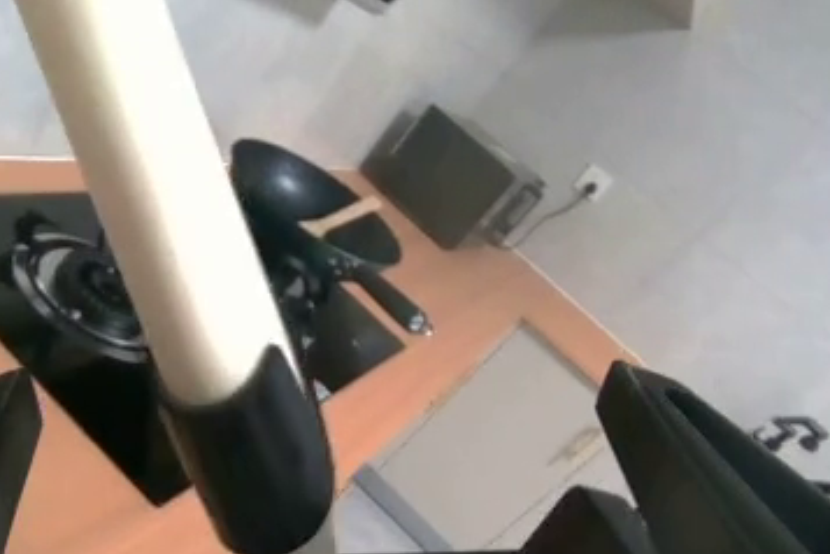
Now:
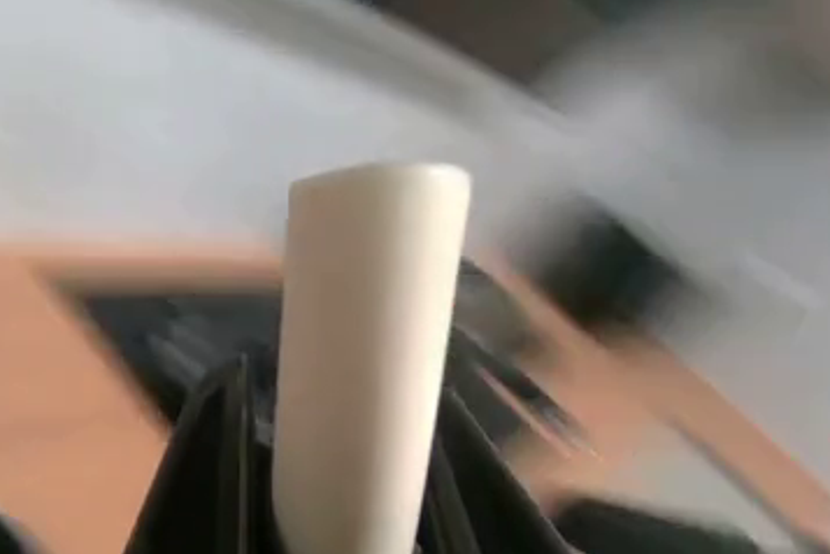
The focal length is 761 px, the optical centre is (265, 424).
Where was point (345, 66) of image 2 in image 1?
out of view
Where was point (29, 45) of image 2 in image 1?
out of view
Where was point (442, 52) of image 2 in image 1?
out of view
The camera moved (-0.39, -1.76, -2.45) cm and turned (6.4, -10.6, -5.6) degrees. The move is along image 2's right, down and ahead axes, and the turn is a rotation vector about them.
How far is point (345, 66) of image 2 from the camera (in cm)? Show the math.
Match in image 1: out of view, so can't triangulate
Depth ≈ 98.5 cm
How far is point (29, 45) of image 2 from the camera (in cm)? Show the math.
Match in image 1: out of view, so can't triangulate
Depth ≈ 69.4 cm
